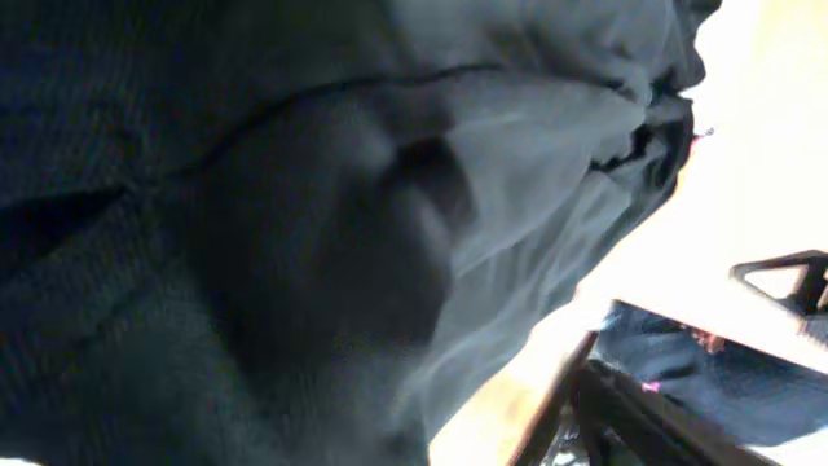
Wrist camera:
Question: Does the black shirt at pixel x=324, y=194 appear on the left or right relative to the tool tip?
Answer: left

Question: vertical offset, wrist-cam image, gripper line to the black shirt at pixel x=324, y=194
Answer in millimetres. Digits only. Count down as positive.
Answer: -48

